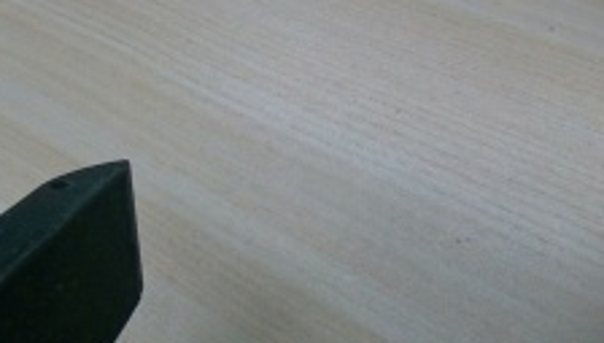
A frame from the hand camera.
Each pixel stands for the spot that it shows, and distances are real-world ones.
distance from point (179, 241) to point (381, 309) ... 4 cm.
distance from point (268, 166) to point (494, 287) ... 5 cm.
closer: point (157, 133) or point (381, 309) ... Point (381, 309).
